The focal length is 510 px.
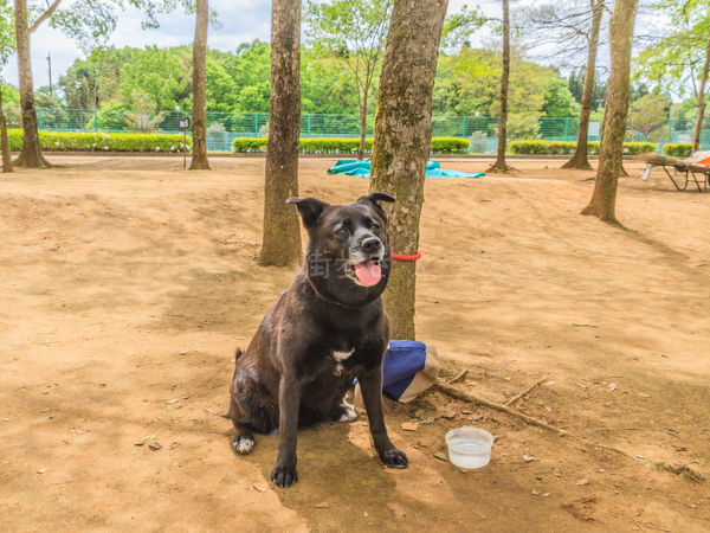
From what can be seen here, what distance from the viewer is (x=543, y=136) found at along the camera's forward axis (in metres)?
45.3

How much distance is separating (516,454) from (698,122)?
970 inches

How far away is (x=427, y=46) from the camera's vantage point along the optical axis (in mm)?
3792

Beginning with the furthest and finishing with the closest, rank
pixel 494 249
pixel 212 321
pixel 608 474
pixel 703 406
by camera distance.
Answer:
pixel 494 249 → pixel 212 321 → pixel 703 406 → pixel 608 474

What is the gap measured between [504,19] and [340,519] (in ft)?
68.3

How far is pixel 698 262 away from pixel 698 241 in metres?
1.85

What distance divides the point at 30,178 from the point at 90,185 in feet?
9.83

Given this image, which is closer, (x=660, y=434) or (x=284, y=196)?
(x=660, y=434)

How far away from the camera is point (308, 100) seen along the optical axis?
181 feet

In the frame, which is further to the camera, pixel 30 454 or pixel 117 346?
pixel 117 346

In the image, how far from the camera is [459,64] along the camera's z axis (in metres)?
18.7

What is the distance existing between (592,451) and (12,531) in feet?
10.7

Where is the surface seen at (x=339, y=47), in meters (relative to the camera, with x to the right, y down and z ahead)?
(-0.76, -10.21, 23.65)

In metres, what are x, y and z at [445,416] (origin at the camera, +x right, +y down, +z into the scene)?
(0.66, 1.10, 3.73)

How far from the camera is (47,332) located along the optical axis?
5225mm

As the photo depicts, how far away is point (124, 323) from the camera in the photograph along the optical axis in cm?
572

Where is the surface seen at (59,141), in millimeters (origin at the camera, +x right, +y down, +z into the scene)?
(-16259, -6872, 27538)

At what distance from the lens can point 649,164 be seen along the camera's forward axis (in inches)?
726

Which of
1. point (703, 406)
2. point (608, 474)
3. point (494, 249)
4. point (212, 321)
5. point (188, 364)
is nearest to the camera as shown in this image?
point (608, 474)

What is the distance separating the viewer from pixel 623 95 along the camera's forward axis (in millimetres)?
11997

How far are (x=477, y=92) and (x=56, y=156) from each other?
42.6 metres

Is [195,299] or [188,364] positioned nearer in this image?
[188,364]

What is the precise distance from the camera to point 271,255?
8.52 metres
